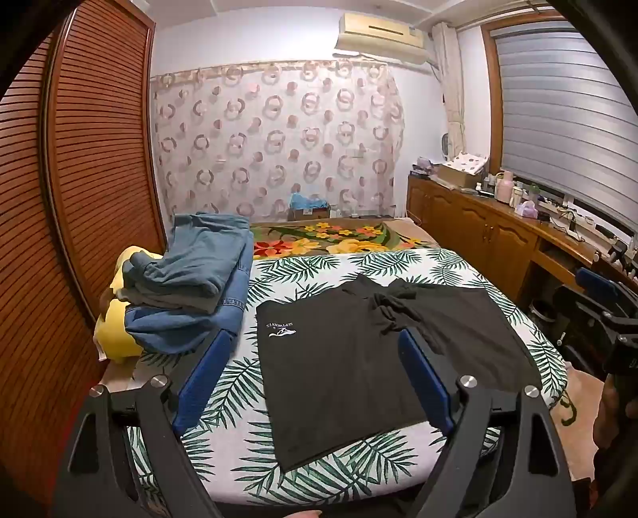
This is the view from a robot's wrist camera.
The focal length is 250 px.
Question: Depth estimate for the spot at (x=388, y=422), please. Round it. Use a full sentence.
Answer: The spot at (x=388, y=422) is at a depth of 0.2 m.

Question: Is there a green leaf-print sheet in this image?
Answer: Yes.

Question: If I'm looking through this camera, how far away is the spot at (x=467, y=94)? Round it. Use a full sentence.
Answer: The spot at (x=467, y=94) lies at roughly 1.4 m from the camera.

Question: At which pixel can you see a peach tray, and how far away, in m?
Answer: I can't answer that: there isn't a peach tray in the photo.

